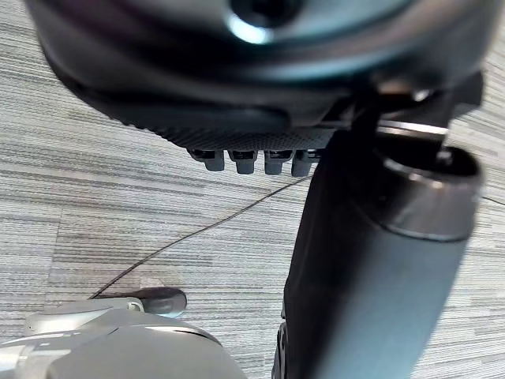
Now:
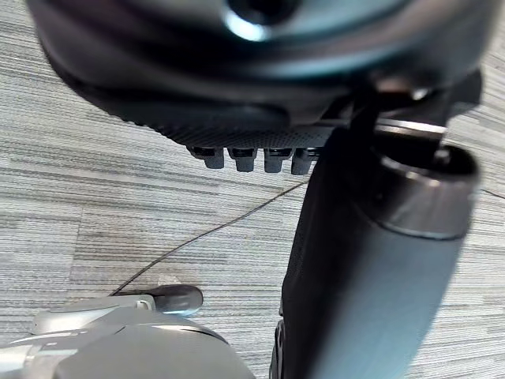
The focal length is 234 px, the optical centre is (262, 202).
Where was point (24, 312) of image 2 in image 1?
[1, 315]
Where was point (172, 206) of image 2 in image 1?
[155, 207]
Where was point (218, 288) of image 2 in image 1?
[202, 291]
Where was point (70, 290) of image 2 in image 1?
[48, 293]
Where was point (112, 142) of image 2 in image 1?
[94, 142]
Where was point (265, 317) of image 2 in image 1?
[251, 320]
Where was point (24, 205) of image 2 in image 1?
[1, 206]
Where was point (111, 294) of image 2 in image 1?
[91, 297]
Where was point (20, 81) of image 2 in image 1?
[1, 80]
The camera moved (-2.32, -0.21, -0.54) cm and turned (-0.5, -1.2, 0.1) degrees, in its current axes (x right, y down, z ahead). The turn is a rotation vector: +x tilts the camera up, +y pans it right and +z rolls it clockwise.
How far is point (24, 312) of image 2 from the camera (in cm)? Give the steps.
Same point in image 1: (1, 315)
Lens distortion: too large to triangulate
Depth ≈ 46.8 cm
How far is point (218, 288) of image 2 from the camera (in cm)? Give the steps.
Same point in image 1: (202, 291)
Lens distortion: small
Corrected for the turn = (202, 291) rotated by (0.5, 1.2, -0.1) degrees = (208, 288)
Shift in x = 208 - 218 = -10 px
Pixels from centre = 208 - 262 = -54 px
Depth = (focal length × move right - pixels from centre × move ahead) / shift = (234 × (-2.32) - (-54) × (-0.54)) / (-10) = (-542.88 - 29.16) / (-10) = -572.04 / (-10) = 57.2 cm
